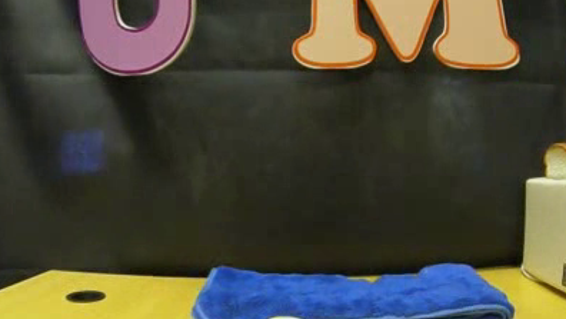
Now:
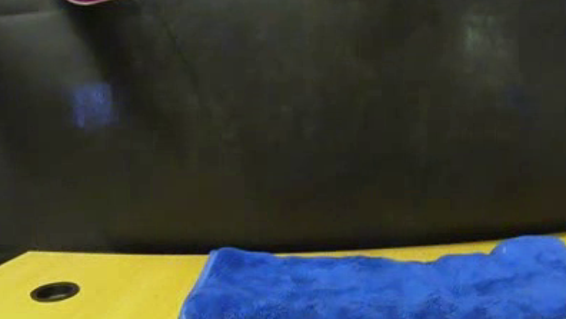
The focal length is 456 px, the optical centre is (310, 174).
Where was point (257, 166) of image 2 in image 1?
[246, 208]
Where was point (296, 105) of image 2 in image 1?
[278, 163]
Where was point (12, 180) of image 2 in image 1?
[44, 209]
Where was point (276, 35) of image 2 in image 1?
[266, 111]
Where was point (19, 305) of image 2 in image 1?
[57, 304]
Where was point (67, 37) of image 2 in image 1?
[100, 98]
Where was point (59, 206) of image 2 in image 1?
[83, 233]
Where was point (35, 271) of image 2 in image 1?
[61, 283]
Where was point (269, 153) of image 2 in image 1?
[256, 199]
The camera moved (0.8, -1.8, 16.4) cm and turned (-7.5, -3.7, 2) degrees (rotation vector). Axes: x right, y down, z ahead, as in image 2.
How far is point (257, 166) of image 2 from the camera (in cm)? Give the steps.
Match in image 1: (246, 208)
Lens distortion: small
With the camera's turn undone = (246, 208) rotated by (7.5, 3.7, -2) degrees = (276, 150)
Disparity in x = 276 - 257 = 19 px
Pixels from centre = 276 - 310 = -34 px
Depth = (focal length * move right - pixels from centre * move ahead) / disparity = (456 * 0.8 - (-34) * 16.4) / 19 = (364.8 - (-557.6)) / 19 = 922.4 / 19 = 48.5 cm
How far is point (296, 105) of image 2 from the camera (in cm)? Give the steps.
Match in image 1: (278, 163)
Lens distortion: too large to triangulate
Depth by eye ≈ 46.6 cm
